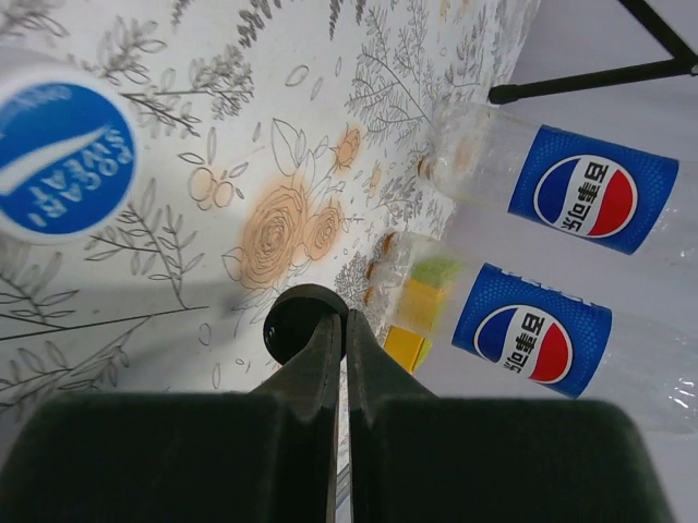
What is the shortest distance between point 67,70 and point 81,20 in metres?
0.020

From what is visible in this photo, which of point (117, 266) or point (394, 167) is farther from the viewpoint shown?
point (394, 167)

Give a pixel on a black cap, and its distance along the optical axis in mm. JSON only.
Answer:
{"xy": [292, 318], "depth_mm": 149}

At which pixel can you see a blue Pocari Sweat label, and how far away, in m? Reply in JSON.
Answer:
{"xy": [65, 158], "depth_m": 0.067}

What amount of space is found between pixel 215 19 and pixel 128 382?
0.099 meters

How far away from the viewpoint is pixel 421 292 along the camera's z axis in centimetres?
27.0

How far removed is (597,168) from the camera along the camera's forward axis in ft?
0.788

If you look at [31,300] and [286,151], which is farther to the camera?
[286,151]

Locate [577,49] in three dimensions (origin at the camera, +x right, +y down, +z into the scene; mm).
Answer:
(273, -259, 507)

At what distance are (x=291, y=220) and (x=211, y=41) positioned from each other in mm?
76

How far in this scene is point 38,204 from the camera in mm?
66

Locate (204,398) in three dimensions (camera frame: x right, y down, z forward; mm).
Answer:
(-12, 11, 35)

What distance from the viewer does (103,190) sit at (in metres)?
0.075

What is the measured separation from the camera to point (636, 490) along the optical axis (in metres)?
0.030

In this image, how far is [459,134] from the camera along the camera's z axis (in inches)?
10.88

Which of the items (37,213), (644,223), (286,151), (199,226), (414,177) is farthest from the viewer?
(414,177)

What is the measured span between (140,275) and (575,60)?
0.570 metres

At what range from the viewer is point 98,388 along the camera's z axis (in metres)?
0.112

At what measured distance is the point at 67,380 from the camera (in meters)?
0.102
